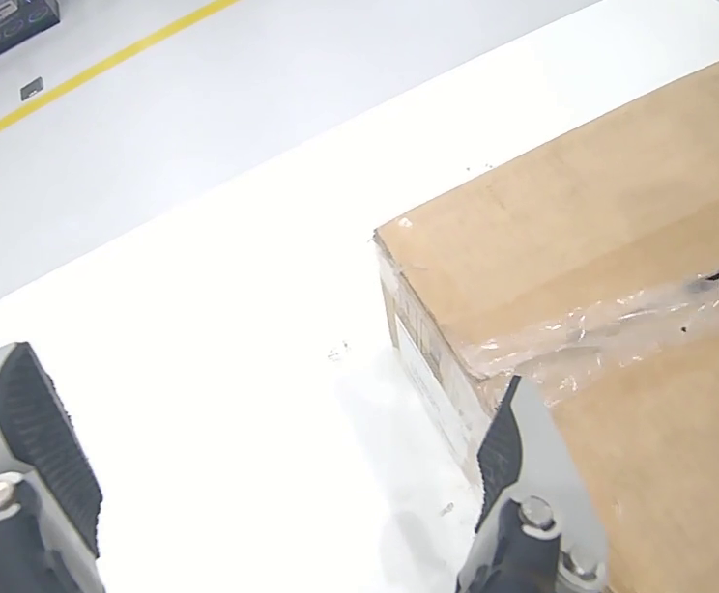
In this image, the depth of the spot at pixel (421, 135) is roughly 23 inches.
The scene depth at the spot at pixel (300, 150) is 23 inches.
The z-distance from the camera to the spot at pixel (393, 272) is 11 inches.
The camera is separated from the spot at pixel (263, 238) by 21 inches.
In the real scene, the spot at pixel (272, 455) and the spot at pixel (446, 127) are separated by 16 inches, point to point.
